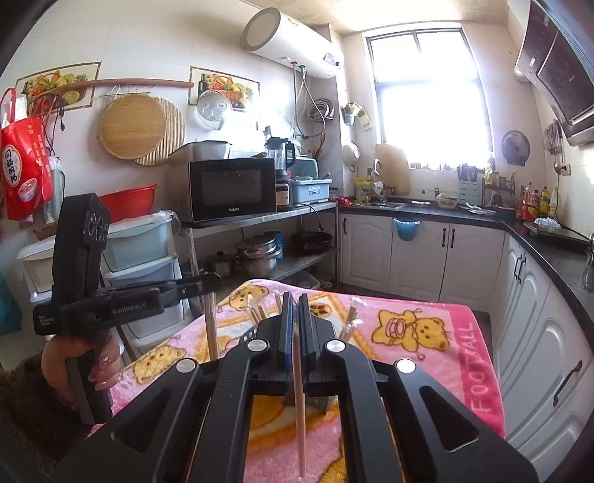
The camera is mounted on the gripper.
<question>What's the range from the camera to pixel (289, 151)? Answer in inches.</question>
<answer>Looks like 51.0 inches.</answer>
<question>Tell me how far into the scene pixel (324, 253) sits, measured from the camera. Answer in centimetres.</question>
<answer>Close to 166.4 centimetres.</answer>
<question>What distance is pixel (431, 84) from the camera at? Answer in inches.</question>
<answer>It's about 58.8 inches away.</answer>
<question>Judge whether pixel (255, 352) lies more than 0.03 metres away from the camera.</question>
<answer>yep</answer>
